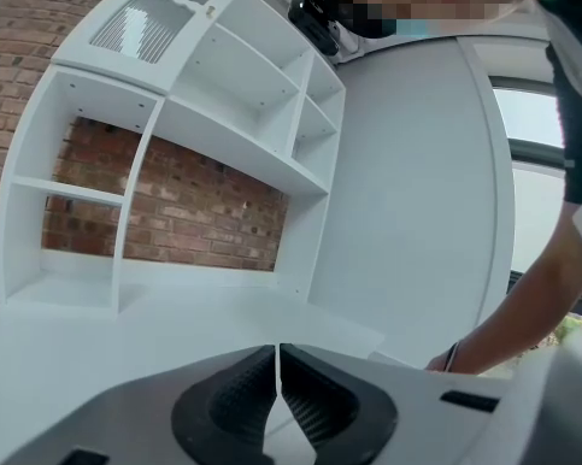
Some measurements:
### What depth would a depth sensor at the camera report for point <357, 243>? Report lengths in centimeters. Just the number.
99.0

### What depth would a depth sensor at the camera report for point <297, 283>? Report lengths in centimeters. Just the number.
82.2

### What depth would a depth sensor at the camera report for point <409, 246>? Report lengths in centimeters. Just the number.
81.9

